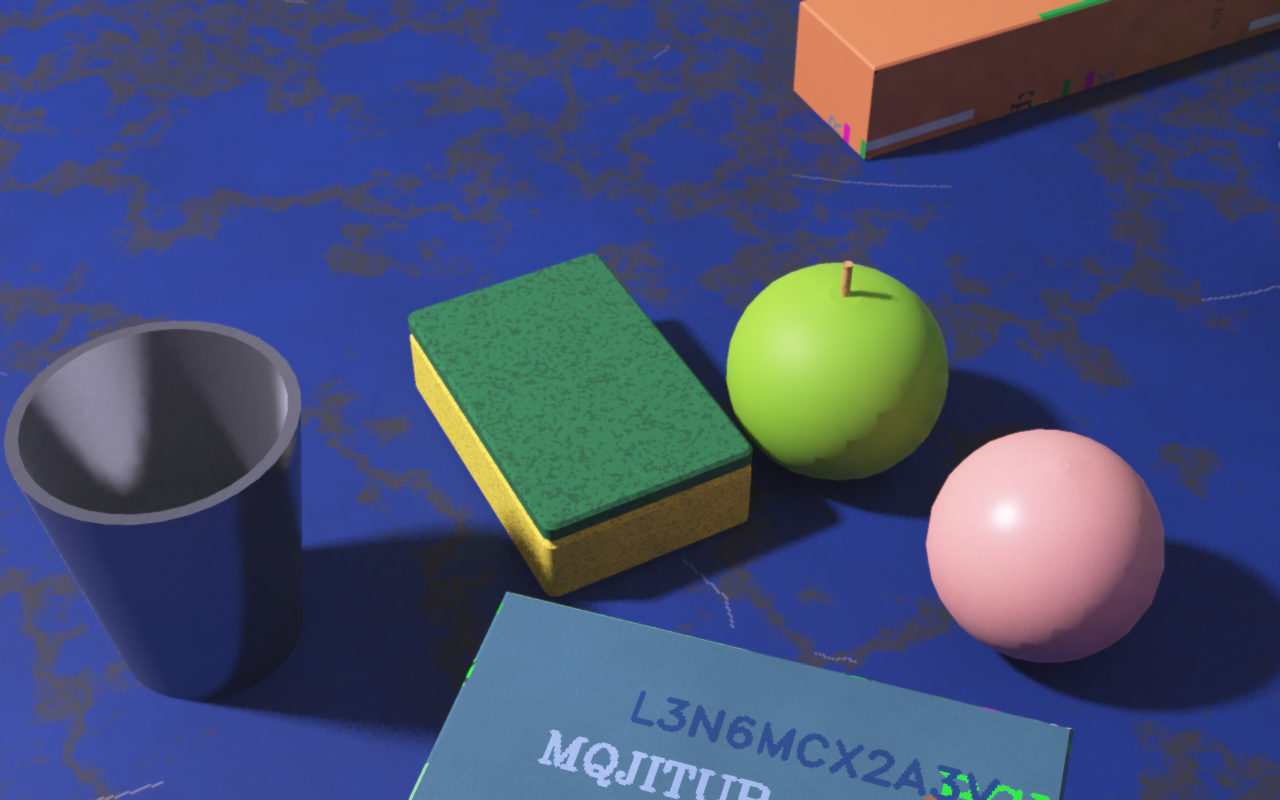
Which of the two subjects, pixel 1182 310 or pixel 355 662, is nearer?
pixel 355 662

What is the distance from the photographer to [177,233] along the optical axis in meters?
0.556

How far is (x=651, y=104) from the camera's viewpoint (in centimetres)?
60.9

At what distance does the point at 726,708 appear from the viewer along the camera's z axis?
32.4 cm

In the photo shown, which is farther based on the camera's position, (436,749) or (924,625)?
(924,625)

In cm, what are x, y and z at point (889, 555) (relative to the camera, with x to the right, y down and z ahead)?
(6.6, 4.1, 45.7)

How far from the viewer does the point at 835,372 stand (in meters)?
0.439

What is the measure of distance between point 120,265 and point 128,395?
0.141 meters

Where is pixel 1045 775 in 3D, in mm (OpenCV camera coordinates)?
(74, 68, 313)

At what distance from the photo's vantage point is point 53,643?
0.436 meters

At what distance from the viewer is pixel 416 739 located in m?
0.415

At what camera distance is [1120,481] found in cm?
40.3

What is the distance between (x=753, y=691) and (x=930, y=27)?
0.317 m

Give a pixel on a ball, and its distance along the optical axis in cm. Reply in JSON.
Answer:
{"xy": [1045, 546], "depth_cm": 39.4}

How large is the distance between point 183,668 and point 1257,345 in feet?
1.060

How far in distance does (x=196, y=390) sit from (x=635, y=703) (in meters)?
0.155

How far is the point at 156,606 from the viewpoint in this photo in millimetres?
390

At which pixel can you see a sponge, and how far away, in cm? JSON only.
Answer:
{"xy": [579, 422], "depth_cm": 45.2}

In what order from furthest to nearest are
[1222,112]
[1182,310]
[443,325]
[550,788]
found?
[1222,112] → [1182,310] → [443,325] → [550,788]
